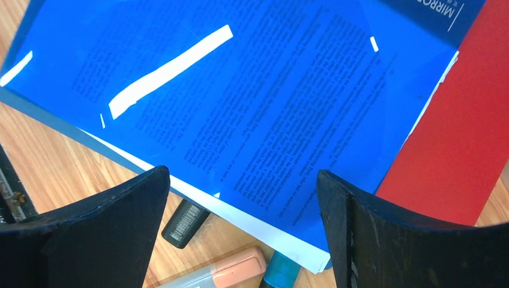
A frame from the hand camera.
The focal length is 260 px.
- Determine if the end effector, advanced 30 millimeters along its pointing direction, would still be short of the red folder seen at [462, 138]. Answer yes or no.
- yes
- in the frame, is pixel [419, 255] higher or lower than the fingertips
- lower
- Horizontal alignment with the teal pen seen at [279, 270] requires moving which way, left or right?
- right
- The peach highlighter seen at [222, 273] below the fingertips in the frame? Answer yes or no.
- yes
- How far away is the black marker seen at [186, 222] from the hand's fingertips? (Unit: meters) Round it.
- 0.10 meters
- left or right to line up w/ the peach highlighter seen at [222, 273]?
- left
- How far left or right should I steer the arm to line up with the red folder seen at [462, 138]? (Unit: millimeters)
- right 179 millimeters
